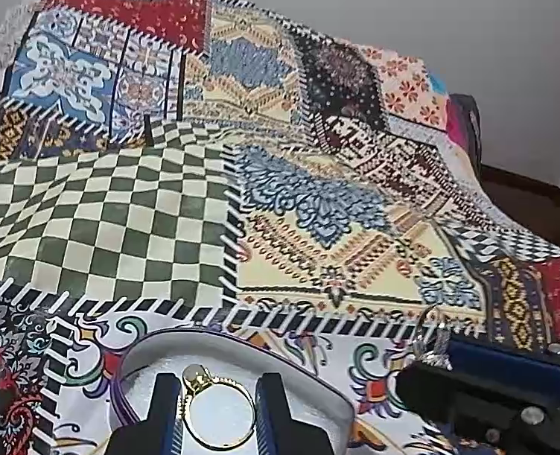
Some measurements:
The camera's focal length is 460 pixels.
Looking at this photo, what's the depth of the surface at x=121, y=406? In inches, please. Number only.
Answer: 6.0
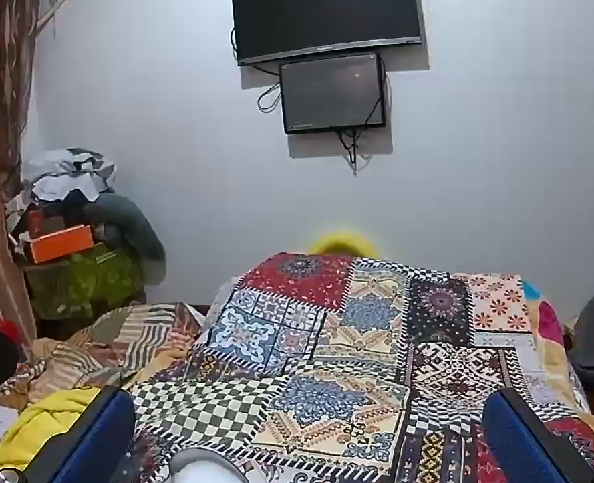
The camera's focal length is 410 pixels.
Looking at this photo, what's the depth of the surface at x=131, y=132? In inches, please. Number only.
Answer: 73.7
